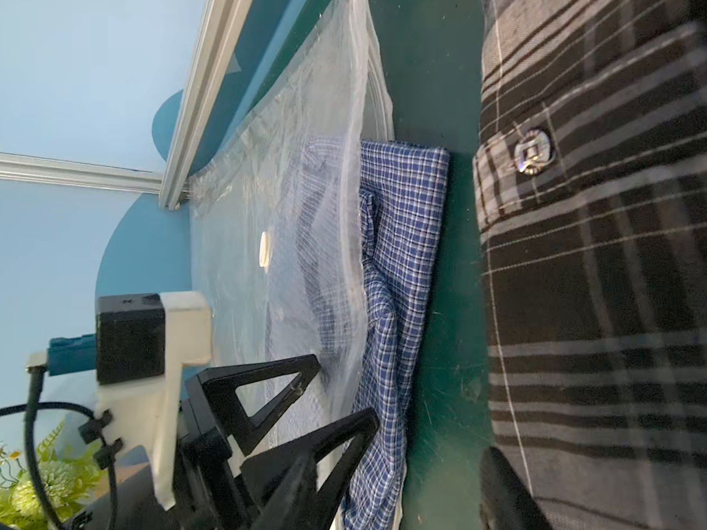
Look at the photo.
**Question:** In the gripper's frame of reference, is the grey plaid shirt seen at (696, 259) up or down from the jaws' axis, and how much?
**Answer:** Up by 5 cm.

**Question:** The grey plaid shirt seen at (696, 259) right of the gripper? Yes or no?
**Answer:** Yes.

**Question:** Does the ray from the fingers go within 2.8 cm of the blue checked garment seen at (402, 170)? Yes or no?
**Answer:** No.

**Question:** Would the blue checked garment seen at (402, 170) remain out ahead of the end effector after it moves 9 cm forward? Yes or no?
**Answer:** Yes.

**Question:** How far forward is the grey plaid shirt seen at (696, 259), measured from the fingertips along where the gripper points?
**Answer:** 2 cm.

